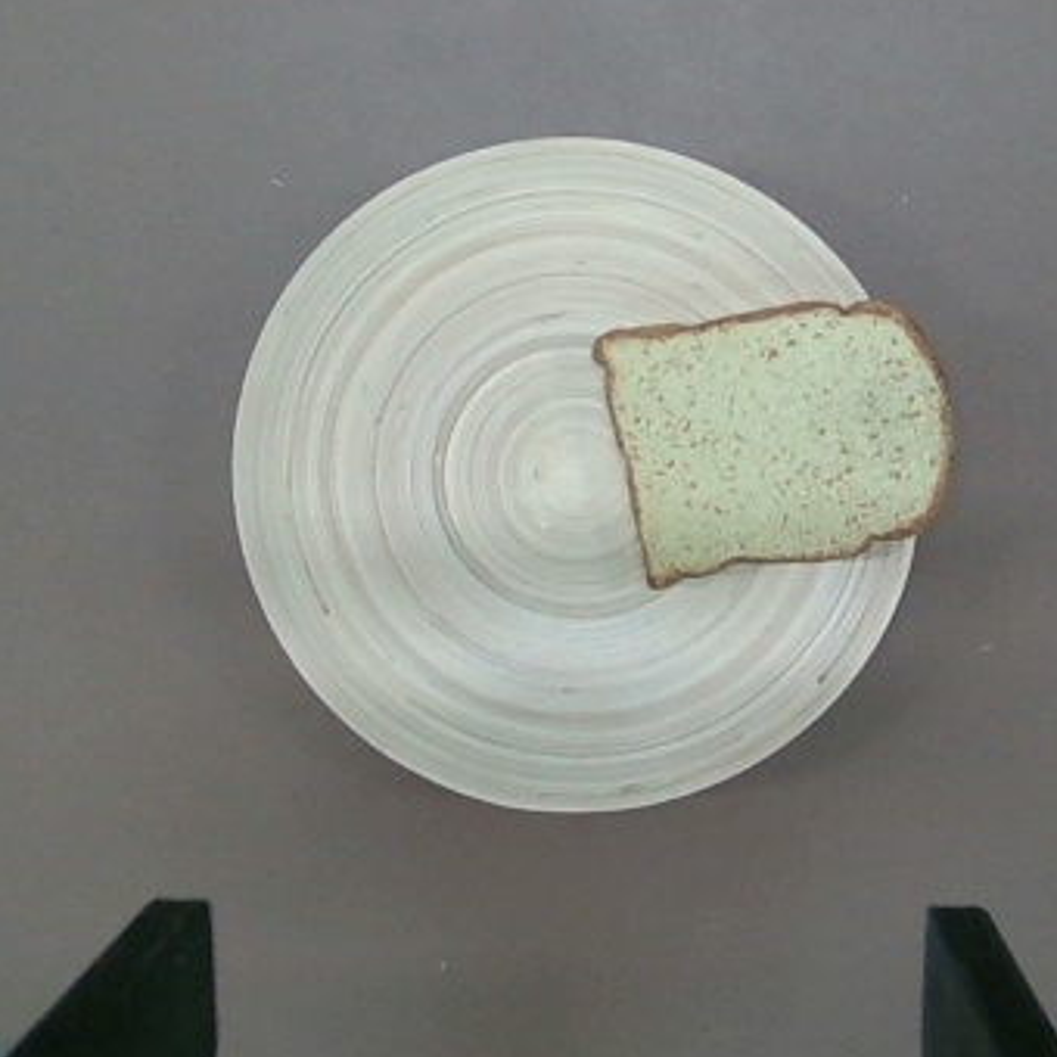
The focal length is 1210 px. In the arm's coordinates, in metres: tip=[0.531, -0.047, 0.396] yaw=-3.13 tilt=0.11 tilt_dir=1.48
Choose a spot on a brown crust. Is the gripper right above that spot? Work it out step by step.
Brown crust: at (872, 306)
Going straight down, the gripper lands at: (636, 453)
Gap right in the image ~ 0.097 m
Gap up in the image ~ 0.064 m
Image right, in the arm's axes = (cos(yaw), sin(yaw)) = (cos(-3.13), sin(-3.13)) = (-1.000, -0.012)
Image up, in the arm's axes = (-sin(yaw), cos(yaw)) = (0.012, -1.000)
Move = gap right * image right + gap up * image up = 0.097 * (-1.000, -0.012) + 0.064 * (0.012, -1.000) = (-0.096, -0.065) m
Goal = tip + move = (0.531, -0.047) + (-0.096, -0.065) = (0.435, -0.112) m
Distance to move = sqrt((-0.096)**2 + (-0.065)**2) = 0.116 m
Lined up (within 0.02 m)? 0.116 >= 0.02, so no
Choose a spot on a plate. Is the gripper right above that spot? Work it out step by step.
Plate: at (430, 477)
Going straight down, the gripper lands at: (636, 453)
Gap right in the image ~ -0.094 m
Gap up in the image ~ -0.013 m
Image right, in the arm's axes = (cos(yaw), sin(yaw)) = (cos(-3.13), sin(-3.13)) = (-1.000, -0.012)
Image up, in the arm's axes = (-sin(yaw), cos(yaw)) = (0.012, -1.000)
Move = gap right * image right + gap up * image up = -0.094 * (-1.000, -0.012) + (-0.013) * (0.012, -1.000) = (0.094, 0.014) m
Goal = tip + move = (0.531, -0.047) + (0.094, 0.014) = (0.625, -0.033) m
Distance to move = sqrt(0.094**2 + 0.014**2) = 0.095 m
Lined up (within 0.02 m)? 0.095 >= 0.02, so no
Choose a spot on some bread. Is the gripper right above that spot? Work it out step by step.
Bread: at (781, 436)
Going straight down, the gripper lands at: (636, 453)
Gap right in the image ~ 0.062 m
Gap up in the image ~ 0.009 m
Image right, in the arm's axes = (cos(yaw), sin(yaw)) = (cos(-3.13), sin(-3.13)) = (-1.000, -0.012)
Image up, in the arm's axes = (-sin(yaw), cos(yaw)) = (0.012, -1.000)
Move = gap right * image right + gap up * image up = 0.062 * (-1.000, -0.012) + 0.009 * (0.012, -1.000) = (-0.062, -0.010) m
Goal = tip + move = (0.531, -0.047) + (-0.062, -0.010) = (0.469, -0.057) m
Distance to move = sqrt((-0.062)**2 + (-0.010)**2) = 0.063 m
Lined up (within 0.02 m)? 0.063 >= 0.02, so no
